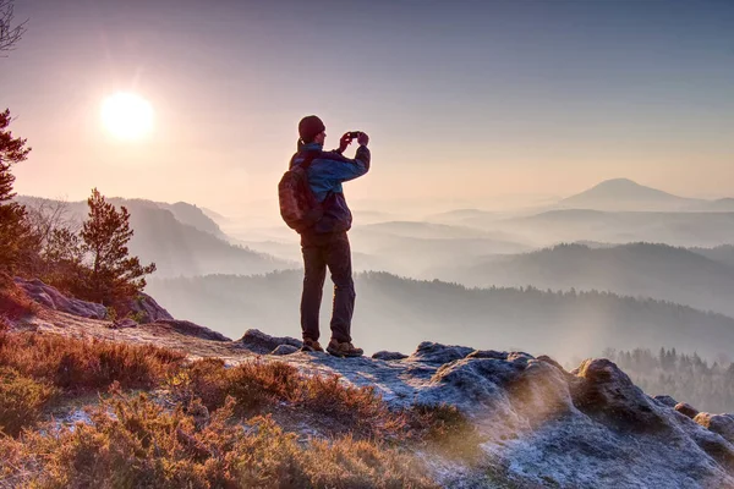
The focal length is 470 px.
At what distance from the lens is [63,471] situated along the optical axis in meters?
3.47

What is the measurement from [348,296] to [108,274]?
19.7 m

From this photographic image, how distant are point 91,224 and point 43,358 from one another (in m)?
22.9

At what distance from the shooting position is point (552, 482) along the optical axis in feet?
17.6

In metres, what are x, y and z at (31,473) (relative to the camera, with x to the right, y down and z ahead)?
(-2.49, 1.70, 3.51)

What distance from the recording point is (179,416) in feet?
14.3

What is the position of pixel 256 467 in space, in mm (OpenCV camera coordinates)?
(-904, 1823, 3863)

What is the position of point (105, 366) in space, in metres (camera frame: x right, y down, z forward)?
(-3.41, 1.59, 6.17)

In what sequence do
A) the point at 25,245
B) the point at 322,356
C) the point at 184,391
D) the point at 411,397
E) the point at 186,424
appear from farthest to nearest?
the point at 25,245 > the point at 322,356 > the point at 411,397 > the point at 184,391 > the point at 186,424

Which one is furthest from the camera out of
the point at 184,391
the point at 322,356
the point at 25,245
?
the point at 25,245

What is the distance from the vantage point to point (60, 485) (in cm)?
333

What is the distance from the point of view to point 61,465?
11.6ft

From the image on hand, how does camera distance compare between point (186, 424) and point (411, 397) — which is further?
point (411, 397)

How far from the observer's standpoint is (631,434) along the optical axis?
22.5 feet

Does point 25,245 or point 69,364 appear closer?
point 69,364

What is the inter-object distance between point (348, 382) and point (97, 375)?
3416mm

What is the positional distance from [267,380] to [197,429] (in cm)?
149

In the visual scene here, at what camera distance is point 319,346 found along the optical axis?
10148 millimetres

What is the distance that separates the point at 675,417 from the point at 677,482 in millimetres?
2121

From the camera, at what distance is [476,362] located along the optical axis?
7.79 meters

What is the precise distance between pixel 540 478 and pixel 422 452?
1391mm

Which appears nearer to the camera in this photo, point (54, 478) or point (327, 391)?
point (54, 478)

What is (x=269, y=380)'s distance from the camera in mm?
6055
